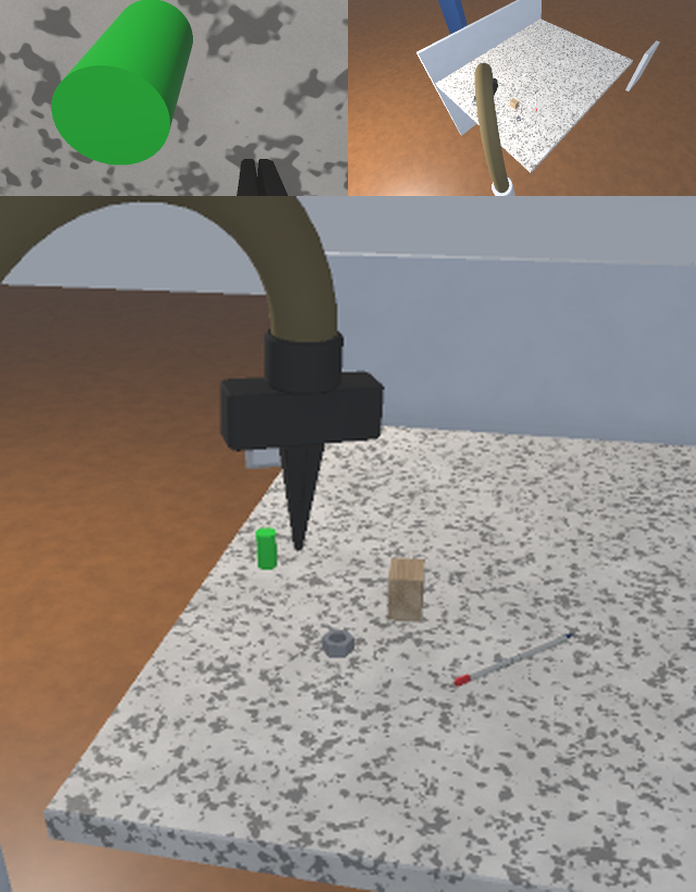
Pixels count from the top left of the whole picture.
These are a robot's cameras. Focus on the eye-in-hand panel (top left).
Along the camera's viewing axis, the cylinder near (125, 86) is 6.5 centimeters out.
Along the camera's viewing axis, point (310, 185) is 12.2 centimeters out.
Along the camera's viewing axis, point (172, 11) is 9.4 centimeters out.
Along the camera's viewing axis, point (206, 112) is 11.4 centimeters out.
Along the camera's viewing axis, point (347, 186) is 12.1 centimeters out.
